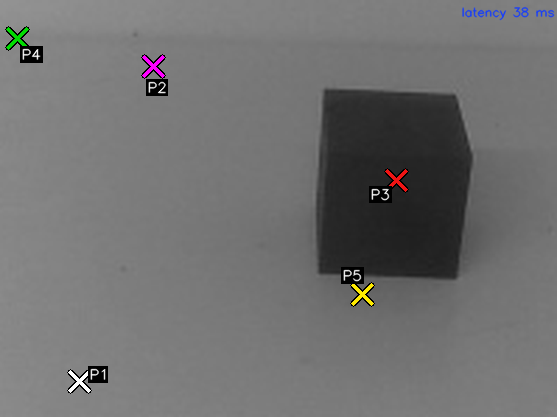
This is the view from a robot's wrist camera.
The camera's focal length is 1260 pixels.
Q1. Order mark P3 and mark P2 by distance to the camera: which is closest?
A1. Between mark P3 and mark P2, the one closer to the camera is mark P3.

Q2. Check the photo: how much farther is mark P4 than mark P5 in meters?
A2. The difference in camera distance, mark P4 minus mark P5, is 0.201 m.

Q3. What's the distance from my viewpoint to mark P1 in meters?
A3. Mark P1 appears at a camera distance of 0.409 m.

